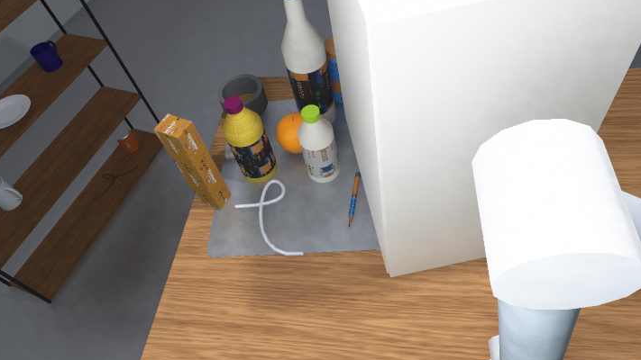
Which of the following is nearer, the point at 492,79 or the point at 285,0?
the point at 492,79

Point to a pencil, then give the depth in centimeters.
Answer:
(353,197), 82.8 centimeters

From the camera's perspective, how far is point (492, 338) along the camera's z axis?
540mm

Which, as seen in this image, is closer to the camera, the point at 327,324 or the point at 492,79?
the point at 492,79

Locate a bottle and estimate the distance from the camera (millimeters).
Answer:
(306, 56), 794 millimeters

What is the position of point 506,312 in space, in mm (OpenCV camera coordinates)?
(132, 94, 335)

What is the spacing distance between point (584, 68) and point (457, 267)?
0.39 m

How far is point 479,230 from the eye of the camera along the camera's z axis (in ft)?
2.18

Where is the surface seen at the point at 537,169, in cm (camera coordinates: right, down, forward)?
(10.7, -0.5, 23.0)

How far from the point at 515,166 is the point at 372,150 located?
0.999 feet

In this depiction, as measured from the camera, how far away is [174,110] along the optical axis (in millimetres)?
2411

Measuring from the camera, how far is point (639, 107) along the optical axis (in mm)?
861

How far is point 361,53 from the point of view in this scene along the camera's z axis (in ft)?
1.45

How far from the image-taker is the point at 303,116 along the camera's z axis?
75.2 centimetres

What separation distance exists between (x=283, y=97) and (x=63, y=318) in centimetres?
140.5

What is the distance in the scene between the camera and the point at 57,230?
2052mm

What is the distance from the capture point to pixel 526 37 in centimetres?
39.1

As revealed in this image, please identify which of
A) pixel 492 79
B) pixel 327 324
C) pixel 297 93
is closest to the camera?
pixel 492 79

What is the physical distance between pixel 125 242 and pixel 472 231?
168.5cm
